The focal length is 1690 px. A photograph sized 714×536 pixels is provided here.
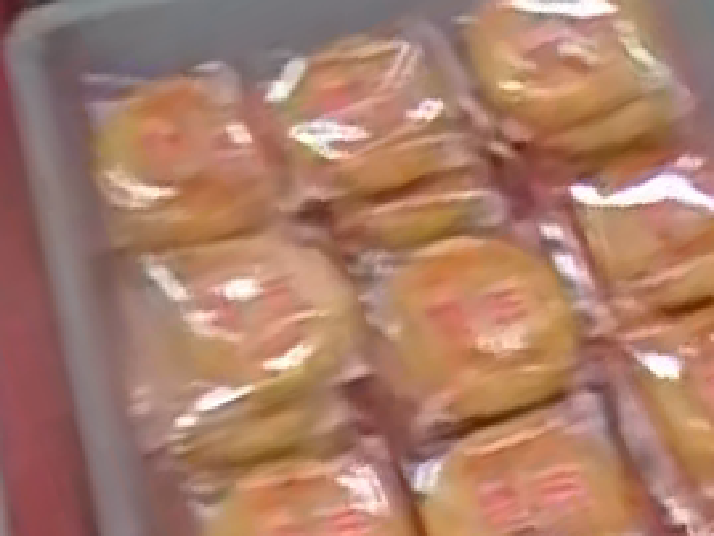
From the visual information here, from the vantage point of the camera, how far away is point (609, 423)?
0.641 m

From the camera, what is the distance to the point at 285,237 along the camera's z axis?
66.9 centimetres

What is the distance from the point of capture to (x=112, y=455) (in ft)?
2.035

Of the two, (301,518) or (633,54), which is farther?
(633,54)

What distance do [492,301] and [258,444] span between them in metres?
0.106

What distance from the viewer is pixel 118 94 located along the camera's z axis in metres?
0.707

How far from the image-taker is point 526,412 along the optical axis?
65.7cm

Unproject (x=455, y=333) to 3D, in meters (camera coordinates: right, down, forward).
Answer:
(0.038, 0.025, 0.659)

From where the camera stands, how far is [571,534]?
63.0cm

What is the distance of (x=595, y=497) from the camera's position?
24.90 inches

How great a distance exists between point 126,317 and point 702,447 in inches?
8.82

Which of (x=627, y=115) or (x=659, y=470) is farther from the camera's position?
(x=627, y=115)

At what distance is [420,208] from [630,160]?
3.52 inches

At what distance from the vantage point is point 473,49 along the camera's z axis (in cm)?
70.8

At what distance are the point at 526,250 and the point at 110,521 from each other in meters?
0.195

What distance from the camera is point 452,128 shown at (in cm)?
70.7

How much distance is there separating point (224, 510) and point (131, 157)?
15.5cm

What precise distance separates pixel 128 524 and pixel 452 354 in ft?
0.465

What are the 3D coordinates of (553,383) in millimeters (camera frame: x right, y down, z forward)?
(77, 45, 659)

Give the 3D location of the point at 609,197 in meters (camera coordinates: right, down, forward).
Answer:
(0.103, -0.029, 0.687)
